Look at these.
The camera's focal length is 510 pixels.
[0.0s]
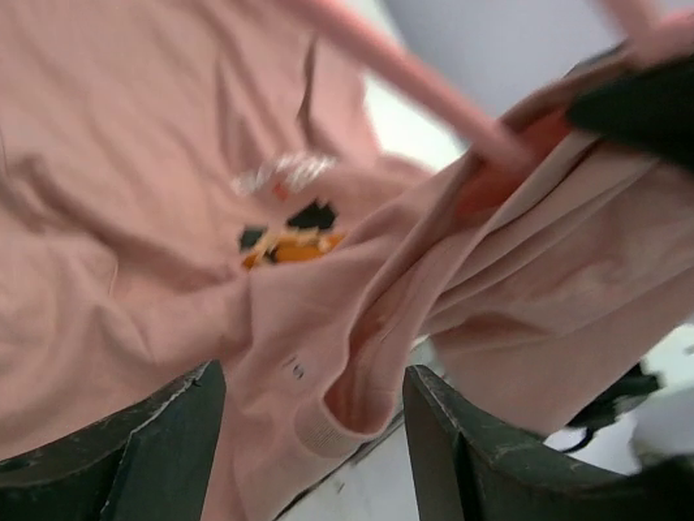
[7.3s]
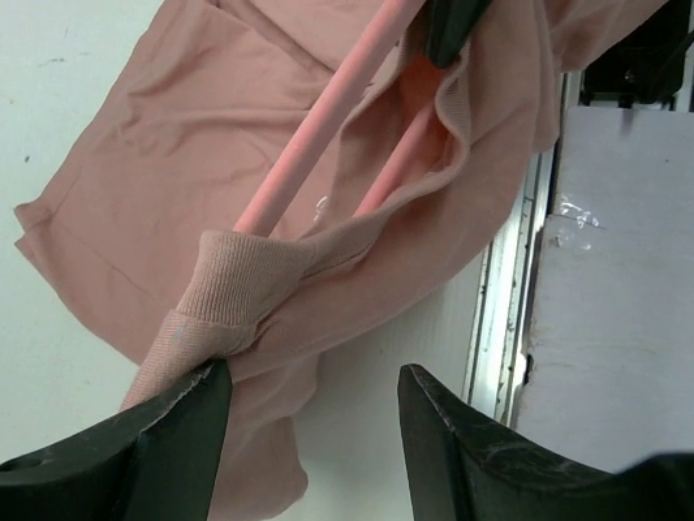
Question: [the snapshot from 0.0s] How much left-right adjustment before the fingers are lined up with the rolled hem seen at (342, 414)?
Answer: right: 1.1cm

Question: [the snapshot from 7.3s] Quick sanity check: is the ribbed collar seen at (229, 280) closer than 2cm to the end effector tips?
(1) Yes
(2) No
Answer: (2)

